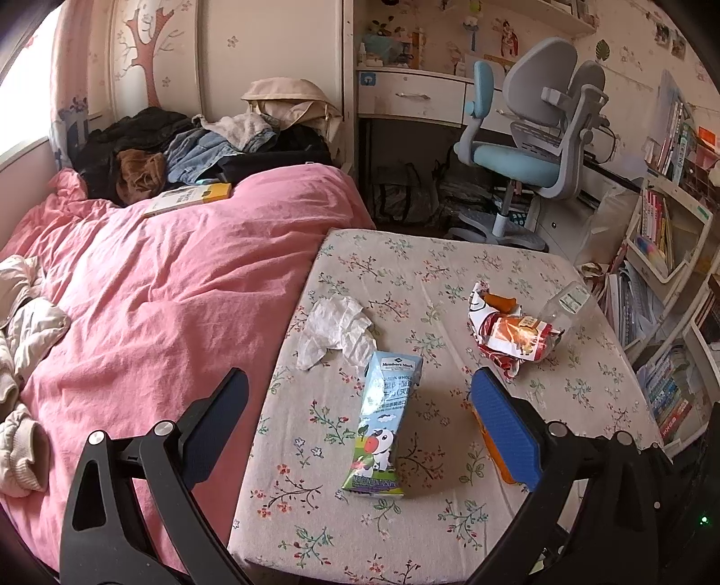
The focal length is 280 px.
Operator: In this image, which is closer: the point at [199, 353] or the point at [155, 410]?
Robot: the point at [155, 410]
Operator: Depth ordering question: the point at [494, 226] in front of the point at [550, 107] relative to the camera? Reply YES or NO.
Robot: NO
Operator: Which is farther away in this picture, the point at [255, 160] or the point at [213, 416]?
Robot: the point at [255, 160]
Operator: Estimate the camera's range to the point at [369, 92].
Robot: 82.6 cm
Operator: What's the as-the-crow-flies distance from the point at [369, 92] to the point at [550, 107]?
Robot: 63.4 cm
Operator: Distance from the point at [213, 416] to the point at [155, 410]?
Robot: 18.3 cm
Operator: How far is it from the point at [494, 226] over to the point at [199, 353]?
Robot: 103.2 cm
